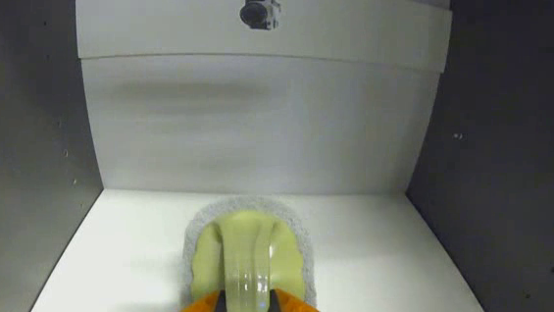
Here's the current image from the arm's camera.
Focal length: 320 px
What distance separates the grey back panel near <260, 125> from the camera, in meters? Roughly 0.294 meters
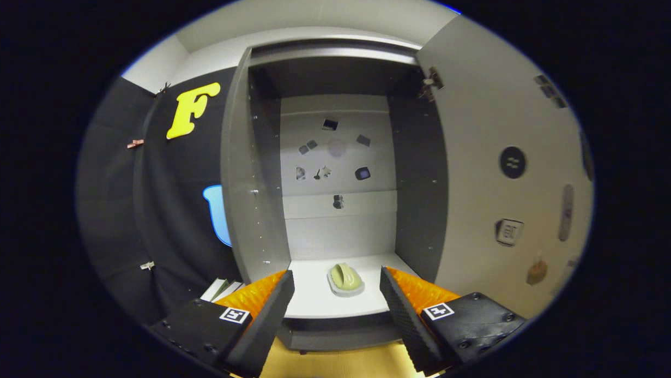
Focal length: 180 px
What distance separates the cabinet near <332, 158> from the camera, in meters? Roughly 0.531 meters
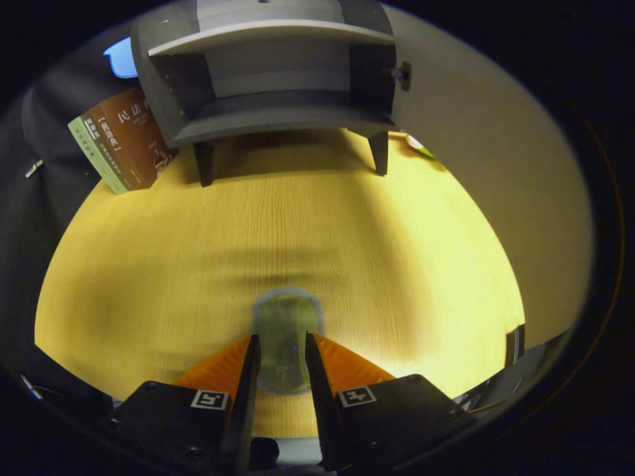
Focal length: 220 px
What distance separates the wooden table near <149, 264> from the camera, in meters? Roughly 0.242 meters
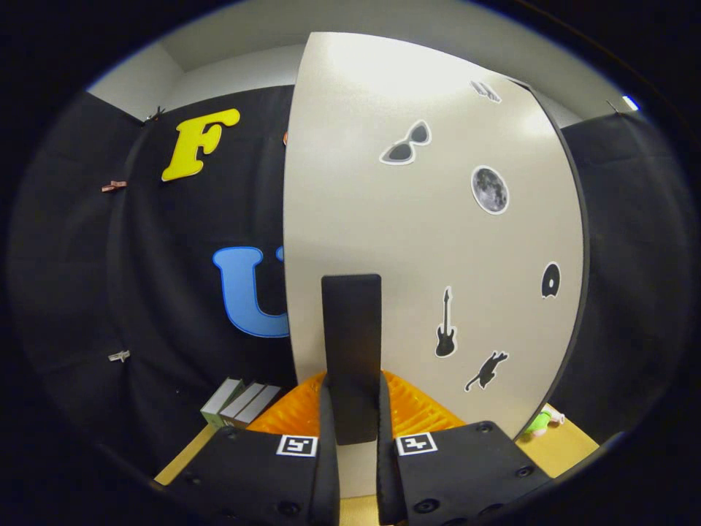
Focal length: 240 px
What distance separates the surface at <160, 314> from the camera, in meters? Roughly 0.592 meters
